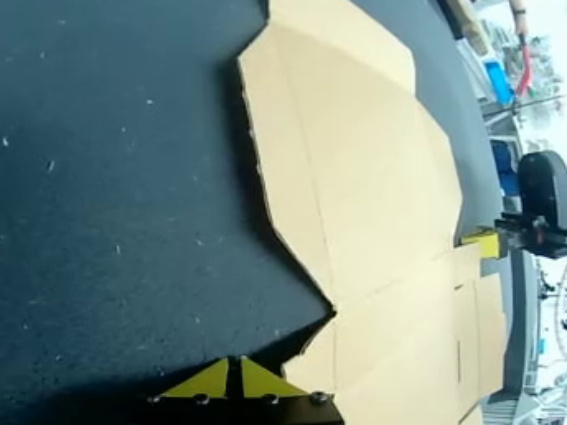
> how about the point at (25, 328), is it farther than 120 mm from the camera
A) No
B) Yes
A)
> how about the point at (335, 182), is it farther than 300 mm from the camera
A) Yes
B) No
B)
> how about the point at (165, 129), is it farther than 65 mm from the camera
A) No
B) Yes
B)
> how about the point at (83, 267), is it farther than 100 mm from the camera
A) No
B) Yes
A)
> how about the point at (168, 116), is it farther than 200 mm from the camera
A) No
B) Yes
A)
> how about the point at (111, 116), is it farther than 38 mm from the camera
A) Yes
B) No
A)
